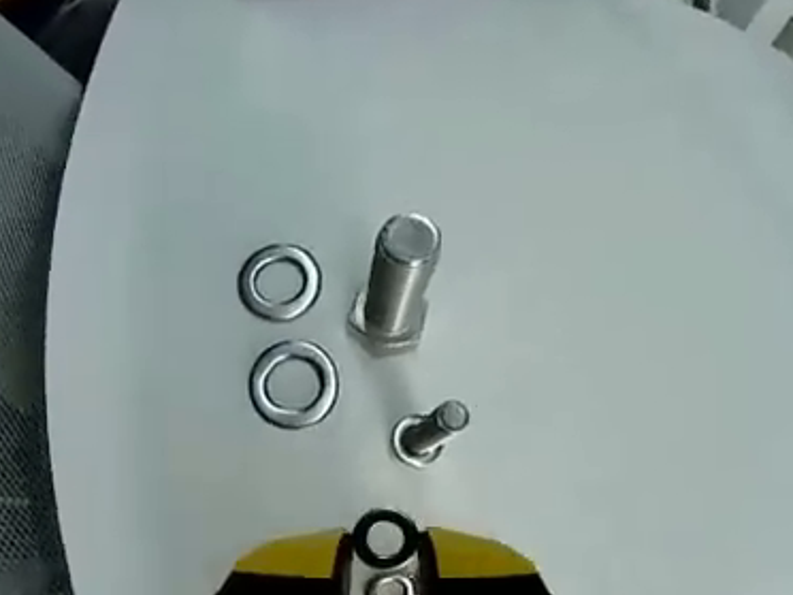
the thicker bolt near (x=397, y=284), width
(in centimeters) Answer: 1.9
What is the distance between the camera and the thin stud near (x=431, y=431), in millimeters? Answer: 131
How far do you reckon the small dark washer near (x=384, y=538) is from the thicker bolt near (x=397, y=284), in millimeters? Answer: 96
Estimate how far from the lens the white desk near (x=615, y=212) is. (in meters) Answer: 0.227
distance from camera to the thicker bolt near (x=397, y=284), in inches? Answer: 5.5
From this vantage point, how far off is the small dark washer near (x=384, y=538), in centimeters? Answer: 16.1
